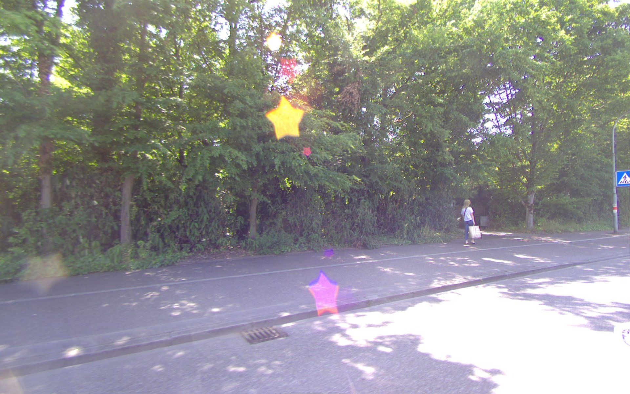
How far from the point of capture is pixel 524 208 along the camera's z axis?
1798cm

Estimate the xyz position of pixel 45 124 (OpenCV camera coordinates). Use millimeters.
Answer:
(-5507, -1454, 6550)

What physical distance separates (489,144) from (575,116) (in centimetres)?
694

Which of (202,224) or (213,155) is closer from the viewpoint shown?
(213,155)

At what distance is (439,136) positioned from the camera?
13231mm

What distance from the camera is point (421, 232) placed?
12.7 metres

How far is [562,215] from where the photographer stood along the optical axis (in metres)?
19.0

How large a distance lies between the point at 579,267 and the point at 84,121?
13.7m

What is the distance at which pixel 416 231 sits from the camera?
41.0 feet

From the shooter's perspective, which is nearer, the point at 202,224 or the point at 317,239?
the point at 202,224

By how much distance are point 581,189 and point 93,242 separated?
88.4ft

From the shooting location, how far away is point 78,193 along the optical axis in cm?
800

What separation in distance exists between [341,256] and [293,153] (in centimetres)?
314

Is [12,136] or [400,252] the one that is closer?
[12,136]

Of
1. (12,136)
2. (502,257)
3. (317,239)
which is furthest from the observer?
(317,239)

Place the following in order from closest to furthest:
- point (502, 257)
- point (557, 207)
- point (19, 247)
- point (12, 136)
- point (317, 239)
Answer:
point (12, 136) → point (19, 247) → point (502, 257) → point (317, 239) → point (557, 207)

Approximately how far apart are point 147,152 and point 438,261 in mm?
7576

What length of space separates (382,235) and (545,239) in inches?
273

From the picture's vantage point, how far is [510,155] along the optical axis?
50.2 feet

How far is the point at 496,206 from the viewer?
1931 cm

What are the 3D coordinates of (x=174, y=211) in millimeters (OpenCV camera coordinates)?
(-3925, 326, 8873)

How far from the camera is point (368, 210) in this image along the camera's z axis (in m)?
12.3

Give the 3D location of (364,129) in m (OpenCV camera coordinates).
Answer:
(1.71, -2.44, 11.76)
